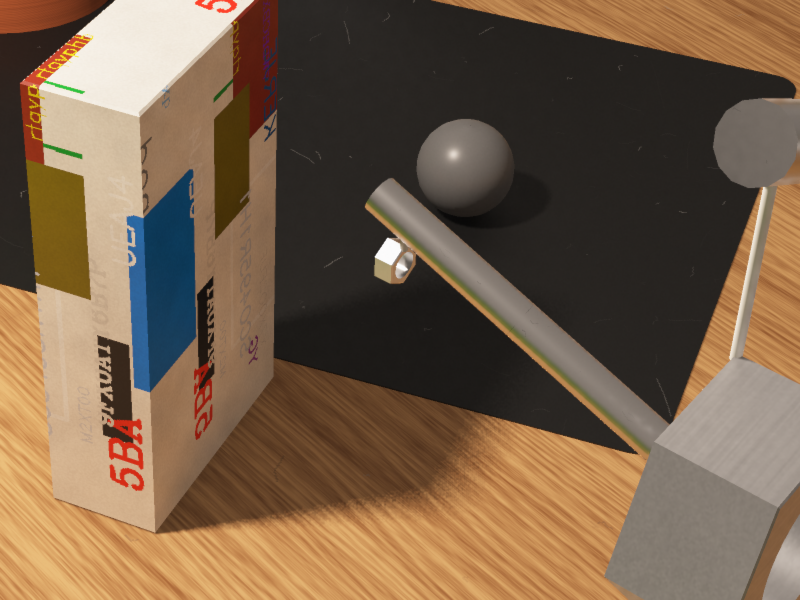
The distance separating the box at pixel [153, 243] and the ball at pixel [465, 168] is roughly 219 mm.
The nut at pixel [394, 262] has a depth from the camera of 449 mm.
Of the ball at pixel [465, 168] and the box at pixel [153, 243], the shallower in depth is the box.
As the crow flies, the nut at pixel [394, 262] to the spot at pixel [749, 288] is 180 mm.
